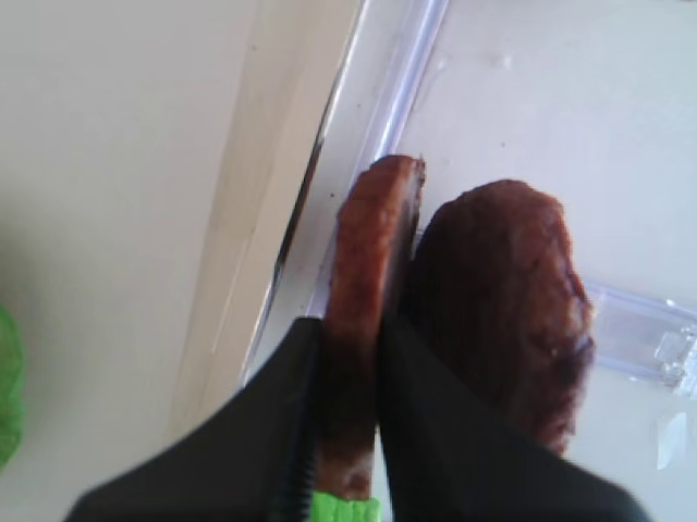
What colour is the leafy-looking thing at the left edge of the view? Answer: It is bright green.
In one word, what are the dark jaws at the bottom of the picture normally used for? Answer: Gripping
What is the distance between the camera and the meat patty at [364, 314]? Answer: Somewhere near 108 mm.
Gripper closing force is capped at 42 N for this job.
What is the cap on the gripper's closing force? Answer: 42 N
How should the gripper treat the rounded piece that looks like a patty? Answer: Grip gently, without squashing it.
